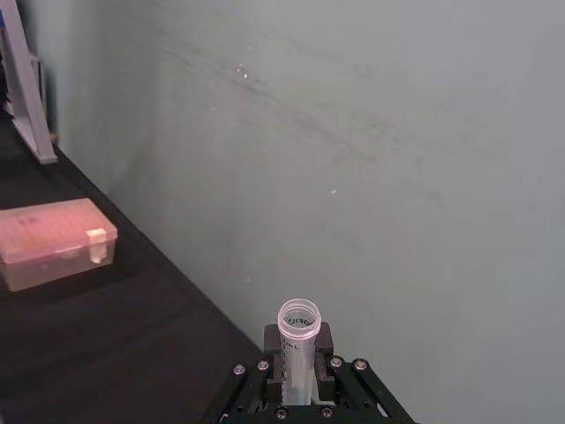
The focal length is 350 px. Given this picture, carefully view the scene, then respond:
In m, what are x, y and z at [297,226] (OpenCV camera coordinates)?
(0.039, 0.031, 0.799)

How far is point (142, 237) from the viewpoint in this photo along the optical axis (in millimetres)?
522

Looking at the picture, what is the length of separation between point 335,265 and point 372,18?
0.481 meters

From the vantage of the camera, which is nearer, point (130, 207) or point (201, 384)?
point (201, 384)

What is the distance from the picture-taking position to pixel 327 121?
2.274 feet

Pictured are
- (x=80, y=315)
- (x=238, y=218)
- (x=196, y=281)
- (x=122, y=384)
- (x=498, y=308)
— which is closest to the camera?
(x=122, y=384)

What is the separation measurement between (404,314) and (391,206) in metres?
0.217

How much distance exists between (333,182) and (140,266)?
0.409 meters

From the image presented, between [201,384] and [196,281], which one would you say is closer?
[201,384]

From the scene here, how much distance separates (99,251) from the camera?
1.406 ft

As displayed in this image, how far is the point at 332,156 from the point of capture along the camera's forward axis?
2.307 feet

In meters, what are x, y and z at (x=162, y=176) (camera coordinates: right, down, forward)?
(-0.369, -0.115, 1.086)

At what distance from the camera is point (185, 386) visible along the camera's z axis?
0.350 meters

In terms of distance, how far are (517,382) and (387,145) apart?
458 millimetres

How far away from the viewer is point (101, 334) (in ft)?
1.211

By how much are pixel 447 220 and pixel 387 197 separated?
0.362 ft

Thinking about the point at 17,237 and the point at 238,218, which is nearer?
the point at 17,237

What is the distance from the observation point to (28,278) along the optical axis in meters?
0.382

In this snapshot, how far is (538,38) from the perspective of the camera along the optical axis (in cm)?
46.7

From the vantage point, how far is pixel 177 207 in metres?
1.074

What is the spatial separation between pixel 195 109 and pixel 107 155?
22.09 inches

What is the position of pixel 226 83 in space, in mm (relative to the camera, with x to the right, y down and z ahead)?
(-132, -312, 837)

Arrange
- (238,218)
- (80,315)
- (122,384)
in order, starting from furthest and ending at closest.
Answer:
(238,218) > (80,315) > (122,384)
